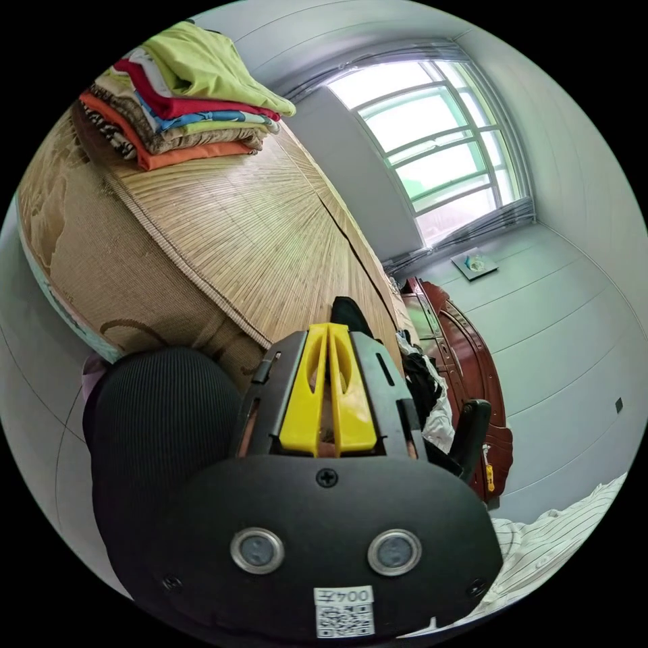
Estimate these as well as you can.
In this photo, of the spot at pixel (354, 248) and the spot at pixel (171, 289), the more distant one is the spot at pixel (354, 248).
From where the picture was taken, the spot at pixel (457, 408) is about 1.22 m away.
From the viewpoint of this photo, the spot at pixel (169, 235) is 0.14 m away.
